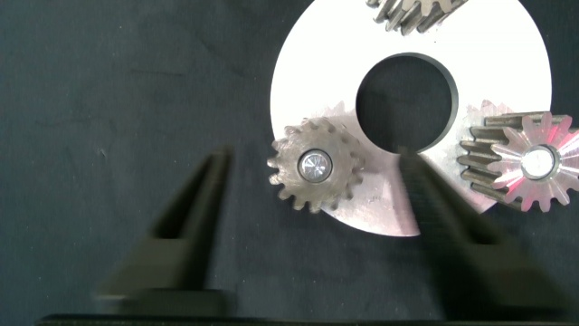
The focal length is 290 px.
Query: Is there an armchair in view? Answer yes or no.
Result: No
Query: Point to the disc.
Result: (507, 63)
